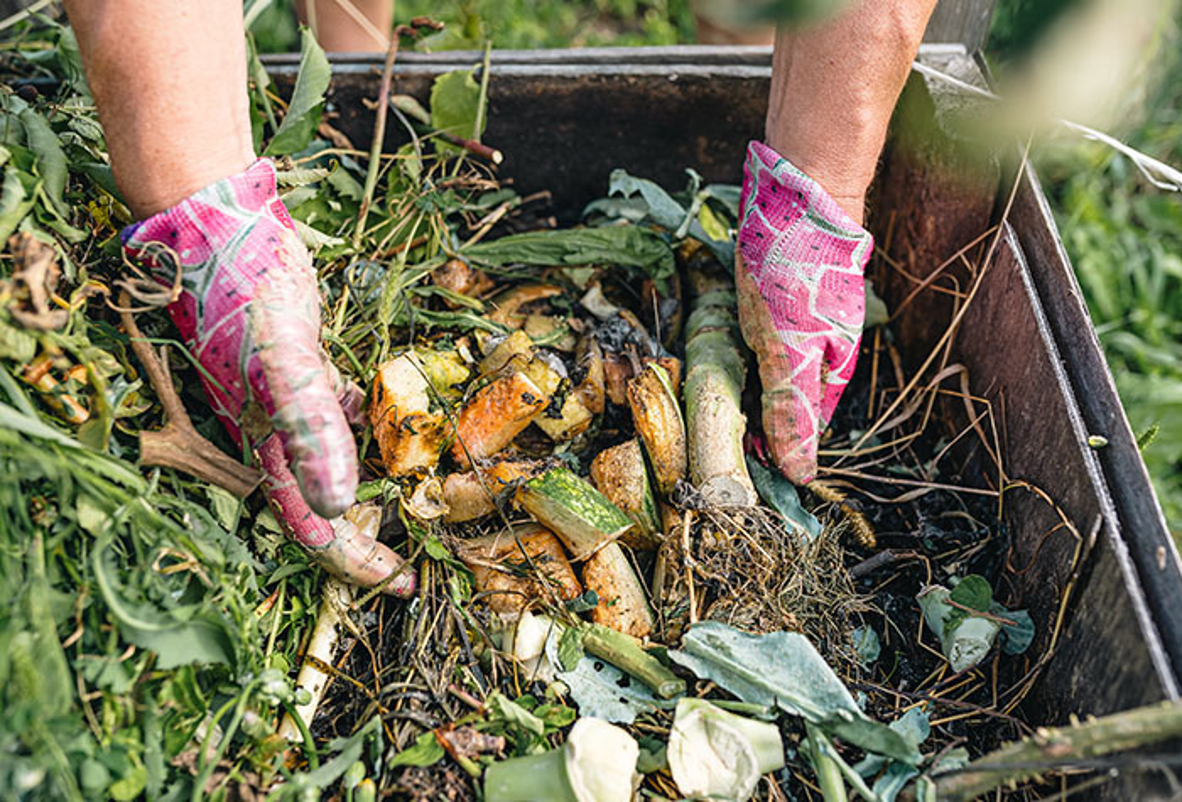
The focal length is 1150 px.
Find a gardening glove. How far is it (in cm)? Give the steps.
Pixel: (265, 358)
Edges: (198, 193), (360, 581)
Size in pixels = √((360 − 198)² + (581 − 193)²) = 420 px
Actual size ≈ 18.2 cm
Distance = focal length × actual size / size in pixels = 1150 × 18.2 / 420 = 49.8 cm
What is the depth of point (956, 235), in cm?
64.3
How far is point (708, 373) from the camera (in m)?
0.591
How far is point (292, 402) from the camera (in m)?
0.462
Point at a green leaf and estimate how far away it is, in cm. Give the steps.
Pixel: (786, 682)
Edges: (688, 632), (919, 755)
Size in pixels = √((919 − 688)² + (755 − 632)²) = 262 px
Actual size ≈ 11.6 cm
Distance = focal length × actual size / size in pixels = 1150 × 11.6 / 262 = 50.9 cm
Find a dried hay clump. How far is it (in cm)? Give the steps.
Pixel: (760, 578)
Edges: (662, 552), (870, 608)
Size in pixels = √((870 − 662)² + (608 − 552)²) = 215 px
Actual size ≈ 10.1 cm
Distance = focal length × actual size / size in pixels = 1150 × 10.1 / 215 = 54.0 cm
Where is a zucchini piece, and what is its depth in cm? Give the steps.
Pixel: (519, 571)
Edges: (456, 554), (578, 579)
Size in pixels = √((578 − 456)² + (579 − 554)²) = 125 px
Actual size ≈ 5.9 cm
Distance = focal length × actual size / size in pixels = 1150 × 5.9 / 125 = 54.3 cm
